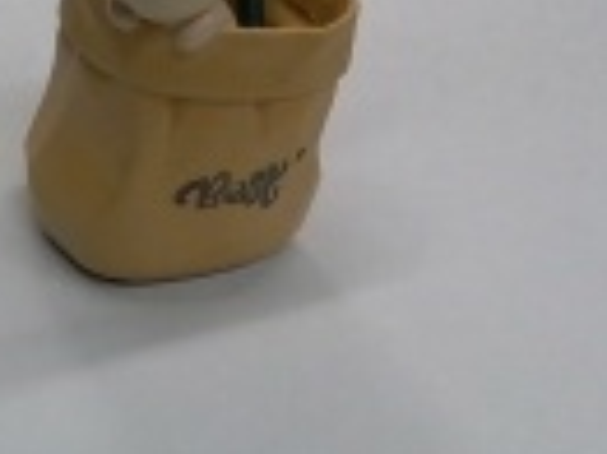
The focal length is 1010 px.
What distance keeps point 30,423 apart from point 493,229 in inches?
6.70

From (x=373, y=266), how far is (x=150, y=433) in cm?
9.8

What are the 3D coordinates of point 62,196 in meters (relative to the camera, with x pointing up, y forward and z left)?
(0.008, 0.262, 0.064)

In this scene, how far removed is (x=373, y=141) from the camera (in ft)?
1.199

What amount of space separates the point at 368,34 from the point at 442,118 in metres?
0.069

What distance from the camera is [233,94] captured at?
24.4cm

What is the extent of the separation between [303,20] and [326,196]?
65mm

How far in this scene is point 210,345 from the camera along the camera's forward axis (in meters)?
0.263

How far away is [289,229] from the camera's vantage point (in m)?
0.290

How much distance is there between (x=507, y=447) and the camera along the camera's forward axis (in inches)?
10.22

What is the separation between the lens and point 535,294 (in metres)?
0.314

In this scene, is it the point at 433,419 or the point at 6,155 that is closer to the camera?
the point at 433,419

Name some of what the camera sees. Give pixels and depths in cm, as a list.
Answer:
- holder (187,141): 24.7 cm

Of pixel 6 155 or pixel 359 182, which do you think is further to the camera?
pixel 359 182

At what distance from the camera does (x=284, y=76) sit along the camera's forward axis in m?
0.249

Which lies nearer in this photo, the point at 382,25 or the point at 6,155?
the point at 6,155

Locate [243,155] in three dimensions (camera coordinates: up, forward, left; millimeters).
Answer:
(18, 257, 16)

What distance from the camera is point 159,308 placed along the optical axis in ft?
0.881
